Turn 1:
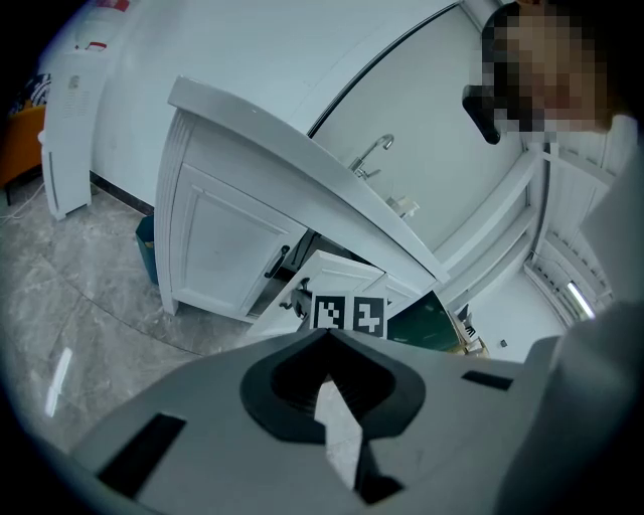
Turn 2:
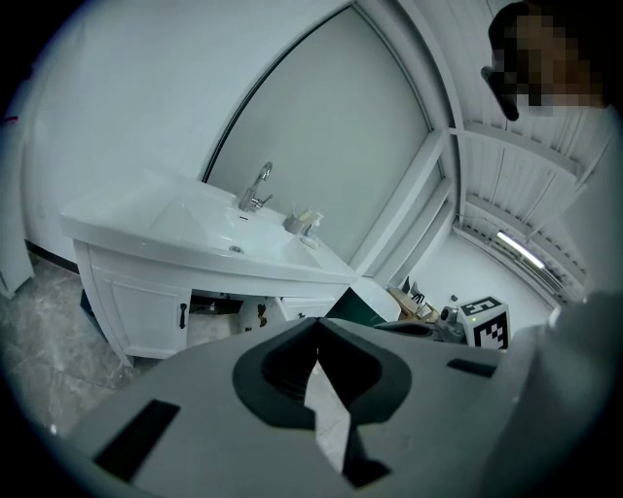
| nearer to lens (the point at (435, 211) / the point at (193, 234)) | point at (193, 234) |
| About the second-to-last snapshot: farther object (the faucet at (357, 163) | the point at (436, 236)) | point at (436, 236) |
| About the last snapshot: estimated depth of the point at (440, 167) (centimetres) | 168.1 |
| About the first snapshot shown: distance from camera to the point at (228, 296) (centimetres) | 43.6 |
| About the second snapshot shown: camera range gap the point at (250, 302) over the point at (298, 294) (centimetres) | 13.8 |
